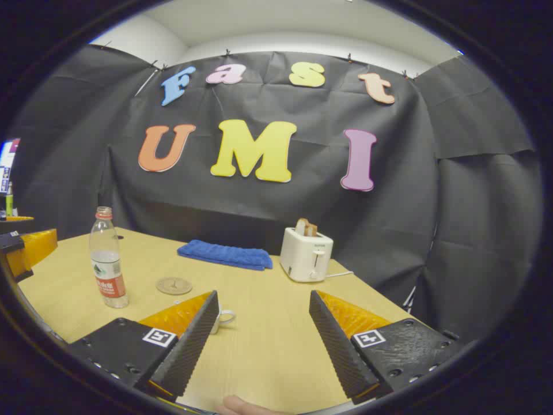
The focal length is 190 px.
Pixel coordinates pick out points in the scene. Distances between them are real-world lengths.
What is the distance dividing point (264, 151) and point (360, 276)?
0.78 metres

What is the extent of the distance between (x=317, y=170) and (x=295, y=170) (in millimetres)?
92

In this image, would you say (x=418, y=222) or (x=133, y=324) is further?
(x=418, y=222)

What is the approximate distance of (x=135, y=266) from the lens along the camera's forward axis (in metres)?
0.43

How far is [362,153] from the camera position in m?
0.74

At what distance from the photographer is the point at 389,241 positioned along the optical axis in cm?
75.4

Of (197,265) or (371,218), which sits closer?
(197,265)

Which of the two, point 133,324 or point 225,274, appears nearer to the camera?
point 133,324

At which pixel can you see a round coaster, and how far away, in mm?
(174, 285), 391 mm

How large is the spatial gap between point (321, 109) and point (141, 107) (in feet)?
3.21

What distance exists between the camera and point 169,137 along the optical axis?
80.4cm

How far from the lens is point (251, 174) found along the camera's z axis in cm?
80.6

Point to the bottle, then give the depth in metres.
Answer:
[108, 259], 0.212 metres

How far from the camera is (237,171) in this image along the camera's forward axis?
812mm

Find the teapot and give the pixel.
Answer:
[225,317]

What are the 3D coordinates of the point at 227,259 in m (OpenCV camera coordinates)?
(-0.177, 0.210, 0.650)

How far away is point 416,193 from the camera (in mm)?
720

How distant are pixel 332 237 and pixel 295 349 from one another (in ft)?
2.01

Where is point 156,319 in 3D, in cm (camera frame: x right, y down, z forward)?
(-6.9, 7.2, 7.5)

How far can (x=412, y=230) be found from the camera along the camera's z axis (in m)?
0.73
